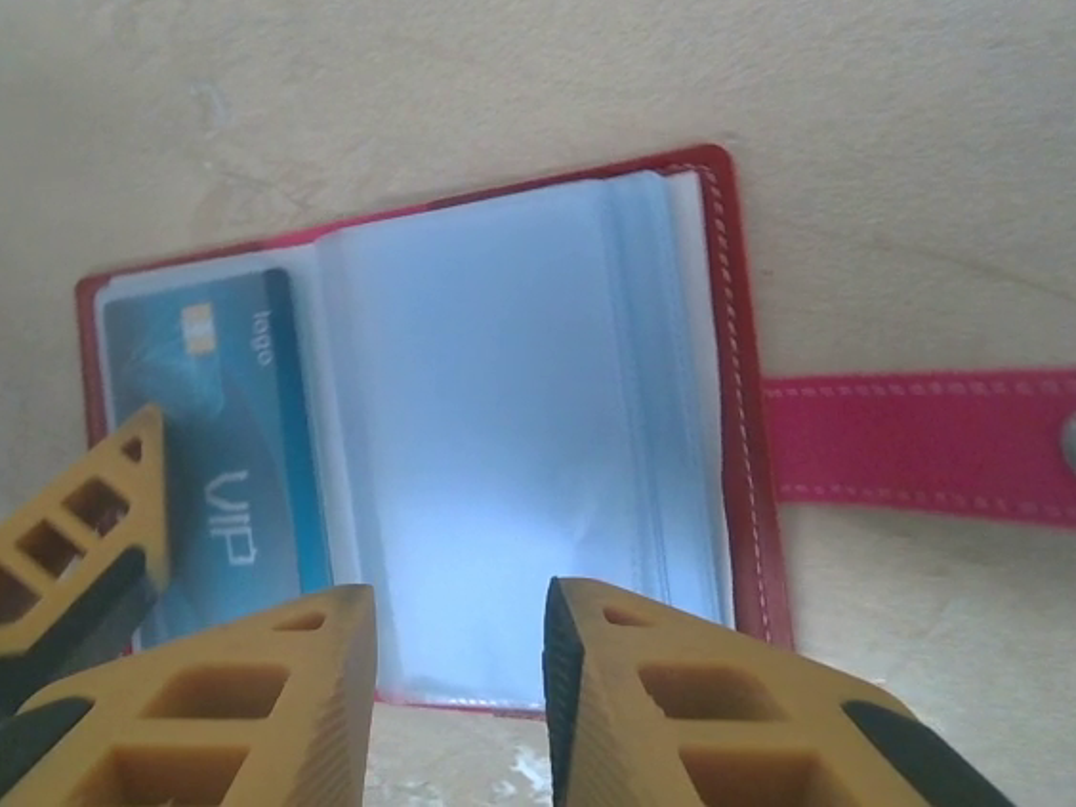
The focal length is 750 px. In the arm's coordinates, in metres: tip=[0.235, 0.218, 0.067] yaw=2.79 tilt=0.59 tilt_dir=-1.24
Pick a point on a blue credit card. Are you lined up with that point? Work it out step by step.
Blue credit card: at (227, 445)
Spot straight below the gripper: (574, 521)
Gap right in the image ~ -0.078 m
Gap up in the image ~ 0.010 m
Image right, in the arm's axes = (cos(yaw), sin(yaw)) = (cos(2.79), sin(2.79)) = (-0.939, 0.344)
Image up, in the arm's axes = (-sin(yaw), cos(yaw)) = (-0.344, -0.939)
Move = gap right * image right + gap up * image up = -0.078 * (-0.939, 0.344) + 0.010 * (-0.344, -0.939) = (0.070, -0.036) m
New position = tip + move = (0.235, 0.218) + (0.070, -0.036) = (0.305, 0.182) m
Length of the move = sqrt(0.070**2 + (-0.036)**2) = 0.079 m
Lined up (within 0.02 m)? 0.079 >= 0.02, so no
